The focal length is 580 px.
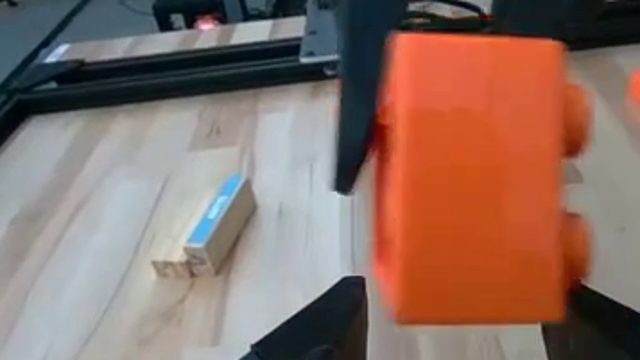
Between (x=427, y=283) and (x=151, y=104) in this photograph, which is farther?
(x=151, y=104)

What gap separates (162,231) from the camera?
429 mm

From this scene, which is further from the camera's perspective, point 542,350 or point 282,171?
point 282,171

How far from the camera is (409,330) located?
0.317 metres

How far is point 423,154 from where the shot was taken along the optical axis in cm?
6.0

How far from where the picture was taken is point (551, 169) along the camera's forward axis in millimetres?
58

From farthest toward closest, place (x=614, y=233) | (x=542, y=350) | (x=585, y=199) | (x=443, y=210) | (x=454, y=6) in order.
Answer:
(x=454, y=6), (x=585, y=199), (x=614, y=233), (x=542, y=350), (x=443, y=210)

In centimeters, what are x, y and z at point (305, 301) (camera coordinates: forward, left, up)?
(34.9, 0.8, -7.3)

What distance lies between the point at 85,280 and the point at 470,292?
15.14 inches

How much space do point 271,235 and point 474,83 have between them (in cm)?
34.8

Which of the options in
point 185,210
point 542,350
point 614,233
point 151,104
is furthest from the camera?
point 151,104

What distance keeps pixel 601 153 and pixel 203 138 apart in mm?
333

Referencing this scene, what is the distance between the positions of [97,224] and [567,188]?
1.120ft

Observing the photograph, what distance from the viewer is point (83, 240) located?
0.436 meters

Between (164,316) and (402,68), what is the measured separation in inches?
12.87

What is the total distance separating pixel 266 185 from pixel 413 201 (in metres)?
0.400

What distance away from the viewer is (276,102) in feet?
1.855

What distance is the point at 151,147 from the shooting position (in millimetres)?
533

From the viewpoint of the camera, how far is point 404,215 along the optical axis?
6.0 cm

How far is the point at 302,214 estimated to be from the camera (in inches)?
16.47

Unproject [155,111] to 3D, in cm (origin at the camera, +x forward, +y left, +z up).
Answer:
(58.9, 15.6, 6.5)

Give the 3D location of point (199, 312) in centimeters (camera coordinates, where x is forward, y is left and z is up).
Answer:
(35.6, 7.0, -7.9)

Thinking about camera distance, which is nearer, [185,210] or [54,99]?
[185,210]
